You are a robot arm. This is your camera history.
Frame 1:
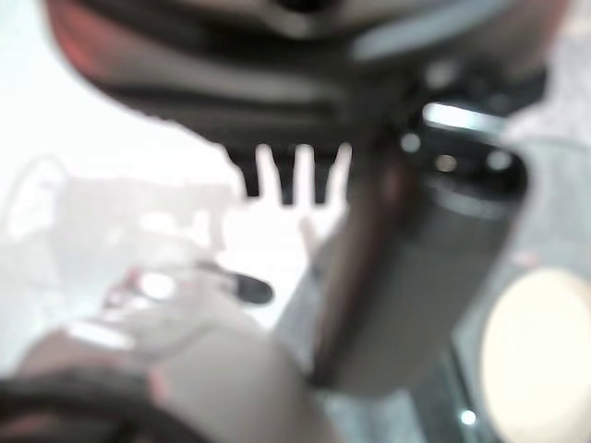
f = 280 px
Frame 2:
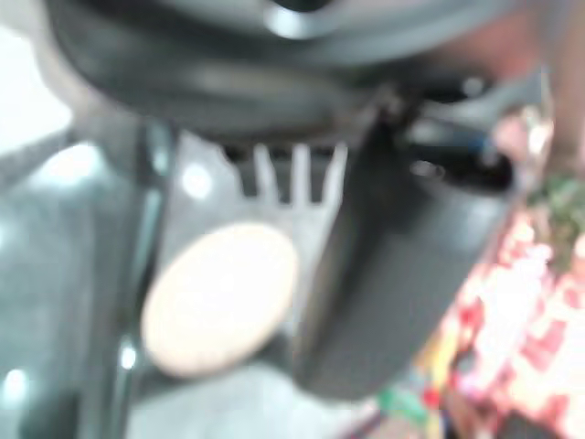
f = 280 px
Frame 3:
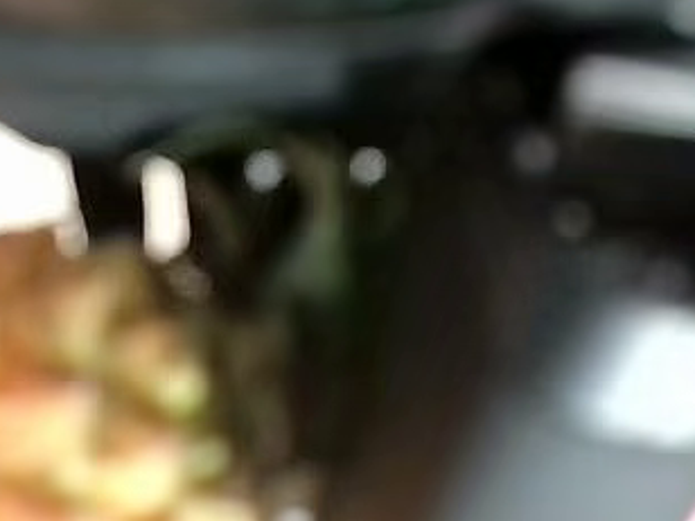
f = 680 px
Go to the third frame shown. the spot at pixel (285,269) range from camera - 4 inches
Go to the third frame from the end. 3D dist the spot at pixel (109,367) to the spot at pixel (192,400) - 1 inch
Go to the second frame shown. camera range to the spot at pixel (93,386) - 8 inches
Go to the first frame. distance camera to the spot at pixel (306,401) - 3 inches
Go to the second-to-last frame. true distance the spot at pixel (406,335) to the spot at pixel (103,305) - 8 inches
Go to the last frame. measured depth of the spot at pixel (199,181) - 4 inches
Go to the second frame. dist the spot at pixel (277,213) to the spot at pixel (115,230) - 5 inches
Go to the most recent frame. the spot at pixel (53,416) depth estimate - 3 inches
